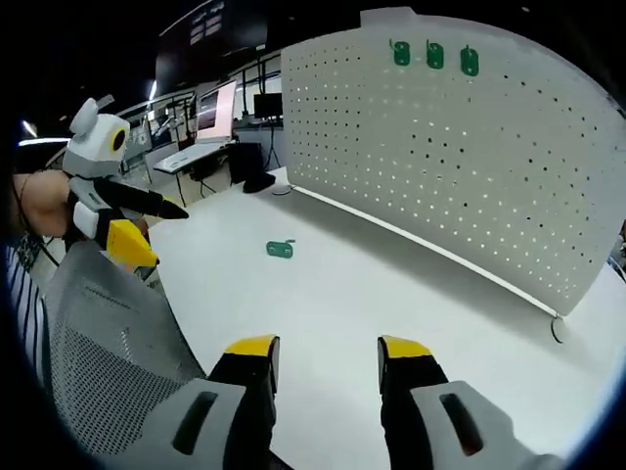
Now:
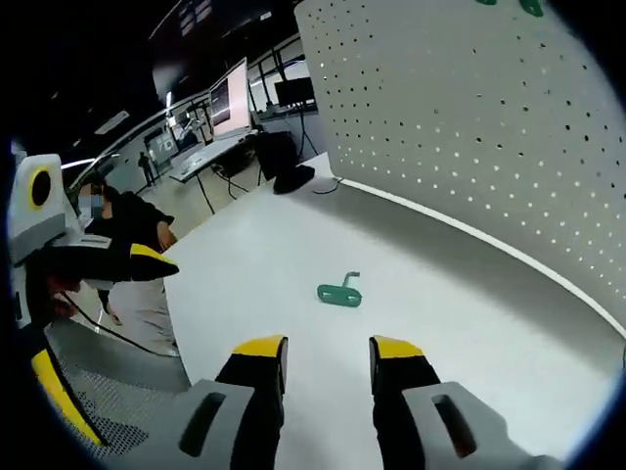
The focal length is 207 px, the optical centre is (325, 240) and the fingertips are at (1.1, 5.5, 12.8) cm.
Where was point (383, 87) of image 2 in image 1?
[339, 123]
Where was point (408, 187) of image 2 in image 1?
[345, 195]
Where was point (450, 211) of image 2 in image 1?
[380, 215]
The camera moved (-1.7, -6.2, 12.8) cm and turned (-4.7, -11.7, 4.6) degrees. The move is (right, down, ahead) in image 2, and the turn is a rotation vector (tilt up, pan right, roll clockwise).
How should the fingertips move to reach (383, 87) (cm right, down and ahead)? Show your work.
Match in image 1: (339, 123)
Lens distortion: too large to triangulate
Depth by eye ≈ 20.4 cm
Right of the camera ≈ 7.5 cm
Down from the camera ≈ -19.5 cm
From the fingertips = (right, down, depth) - fingertips = (7.5, -19.5, 20.4) - (1.1, 5.5, 12.8) = (6.4, -25.0, 7.6) cm
Between the fingers? no
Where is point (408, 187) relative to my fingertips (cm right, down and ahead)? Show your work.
Match in image 1: (345, 195)
Lens distortion: too large to triangulate
Depth by eye ≈ 27.9 cm
Right of the camera ≈ 12.1 cm
Down from the camera ≈ -7.8 cm
From the fingertips = (right, down, depth) - fingertips = (12.1, -7.8, 27.9) - (1.1, 5.5, 12.8) = (11.0, -13.3, 15.1) cm
Between the fingers? no
